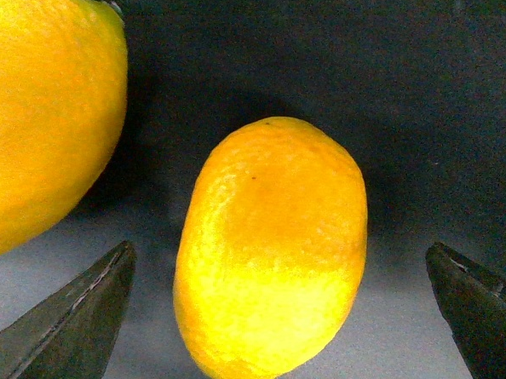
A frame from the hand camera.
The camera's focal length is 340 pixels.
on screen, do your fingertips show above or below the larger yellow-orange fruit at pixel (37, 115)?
below

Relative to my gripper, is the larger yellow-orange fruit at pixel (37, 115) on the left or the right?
left

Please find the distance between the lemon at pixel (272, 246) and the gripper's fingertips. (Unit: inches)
0.7 in

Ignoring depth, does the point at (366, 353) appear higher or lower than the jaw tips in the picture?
lower

